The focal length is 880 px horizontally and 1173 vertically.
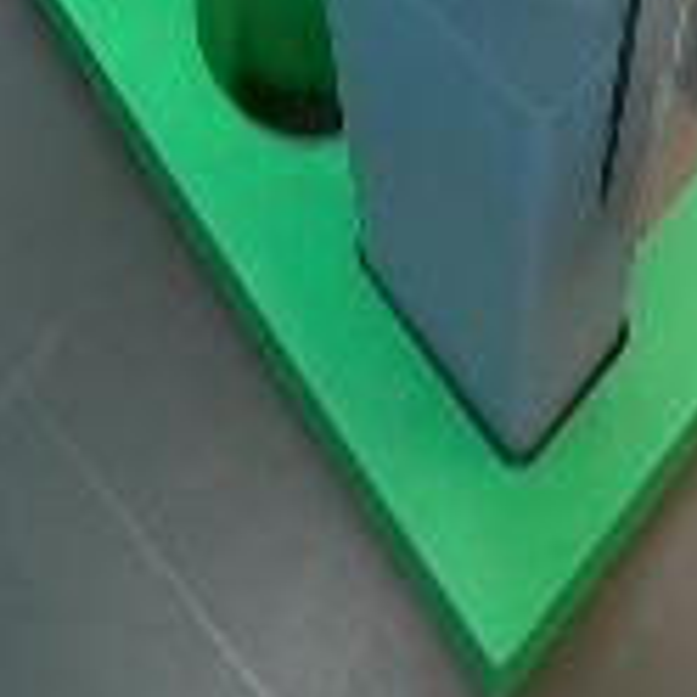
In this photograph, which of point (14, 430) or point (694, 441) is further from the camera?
point (14, 430)

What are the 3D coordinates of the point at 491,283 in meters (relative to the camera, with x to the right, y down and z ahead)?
(0.024, -0.008, 0.147)

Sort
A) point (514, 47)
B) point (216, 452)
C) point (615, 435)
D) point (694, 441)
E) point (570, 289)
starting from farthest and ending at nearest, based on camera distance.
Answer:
1. point (216, 452)
2. point (694, 441)
3. point (615, 435)
4. point (570, 289)
5. point (514, 47)

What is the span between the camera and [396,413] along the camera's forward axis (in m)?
0.178

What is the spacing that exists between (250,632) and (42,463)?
2.59 inches

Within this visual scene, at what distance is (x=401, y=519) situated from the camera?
171 millimetres

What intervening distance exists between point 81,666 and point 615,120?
0.163 m

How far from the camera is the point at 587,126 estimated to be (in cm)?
12.0

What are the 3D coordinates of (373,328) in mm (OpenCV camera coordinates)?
(6, -3, 185)

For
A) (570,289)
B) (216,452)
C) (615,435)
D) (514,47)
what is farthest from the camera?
(216,452)

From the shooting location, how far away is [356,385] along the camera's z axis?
181 mm

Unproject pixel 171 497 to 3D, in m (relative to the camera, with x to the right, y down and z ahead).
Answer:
(-0.044, 0.027, 0.233)

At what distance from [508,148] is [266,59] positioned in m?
0.145

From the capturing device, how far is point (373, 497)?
7.17 inches

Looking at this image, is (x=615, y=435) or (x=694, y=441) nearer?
(x=615, y=435)

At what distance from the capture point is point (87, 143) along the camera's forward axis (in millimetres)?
272

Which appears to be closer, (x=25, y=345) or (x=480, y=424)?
(x=480, y=424)

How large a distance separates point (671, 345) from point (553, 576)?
43 millimetres

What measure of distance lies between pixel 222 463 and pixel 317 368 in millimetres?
60

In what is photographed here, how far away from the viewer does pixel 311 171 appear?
0.651ft

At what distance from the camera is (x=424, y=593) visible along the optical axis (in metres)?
0.197

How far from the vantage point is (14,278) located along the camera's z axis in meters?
0.260

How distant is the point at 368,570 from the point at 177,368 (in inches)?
2.63
